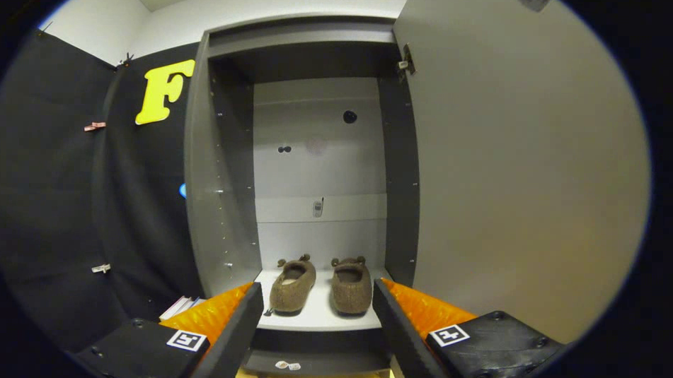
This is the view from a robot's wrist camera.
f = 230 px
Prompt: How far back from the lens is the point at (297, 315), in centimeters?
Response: Somewhere near 37.4 centimeters.

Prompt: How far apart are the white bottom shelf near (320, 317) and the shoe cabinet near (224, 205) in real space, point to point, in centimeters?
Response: It comes to 30.5 centimeters.

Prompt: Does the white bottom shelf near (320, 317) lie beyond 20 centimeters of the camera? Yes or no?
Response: yes

